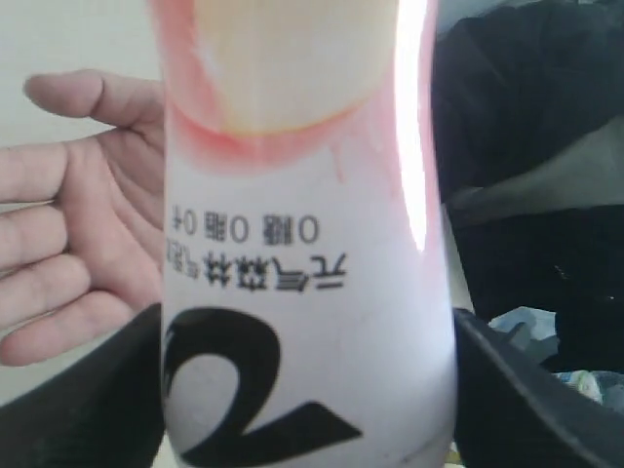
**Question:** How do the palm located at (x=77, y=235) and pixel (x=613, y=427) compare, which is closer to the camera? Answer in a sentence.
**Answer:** That's pixel (x=613, y=427).

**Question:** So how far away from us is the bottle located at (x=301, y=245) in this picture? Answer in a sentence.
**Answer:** It's roughly 7.5 cm from the lens.

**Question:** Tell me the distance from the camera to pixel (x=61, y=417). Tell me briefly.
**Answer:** 6.9 cm, roughly.

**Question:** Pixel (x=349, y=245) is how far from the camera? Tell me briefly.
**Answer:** Approximately 7.6 cm.

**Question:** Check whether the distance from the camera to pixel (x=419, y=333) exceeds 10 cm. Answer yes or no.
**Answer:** no

